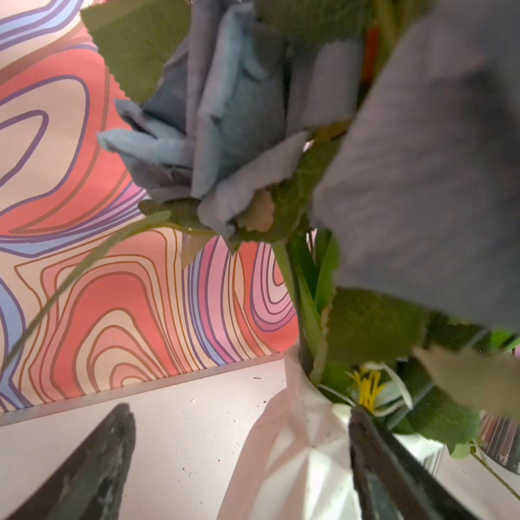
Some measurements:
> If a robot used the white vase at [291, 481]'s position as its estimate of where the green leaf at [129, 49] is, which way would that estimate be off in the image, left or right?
right
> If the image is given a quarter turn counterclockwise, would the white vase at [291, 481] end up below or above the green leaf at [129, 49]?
above
